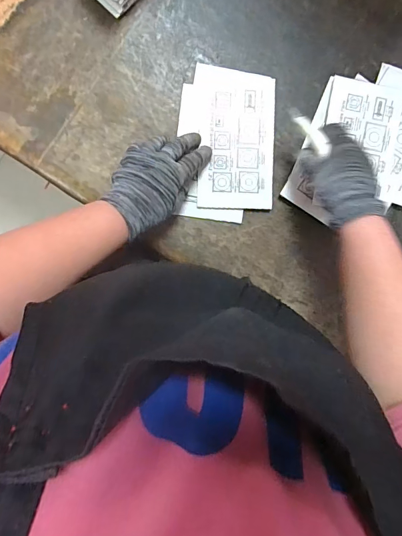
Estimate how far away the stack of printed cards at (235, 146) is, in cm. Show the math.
Endpoints: (227, 68), (223, 220)
Real size ~ 19.3 cm
Size in the image = sqrt((227 - 223)**2 + (220 - 68)**2) = 152 px
Focal length ~ 380 px
Depth = focal length * real size / size in the image = 380 * 19.3 / 152 = 48.2 cm
